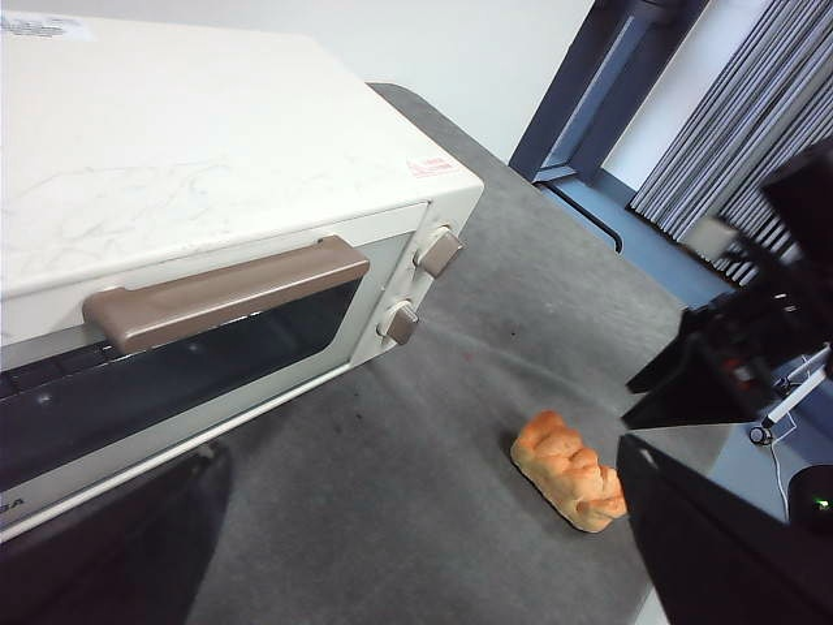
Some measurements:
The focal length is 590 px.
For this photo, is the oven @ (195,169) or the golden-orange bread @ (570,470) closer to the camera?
oven
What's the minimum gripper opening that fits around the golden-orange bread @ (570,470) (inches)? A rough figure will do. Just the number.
2
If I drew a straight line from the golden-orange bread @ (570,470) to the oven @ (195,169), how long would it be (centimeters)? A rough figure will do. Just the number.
35
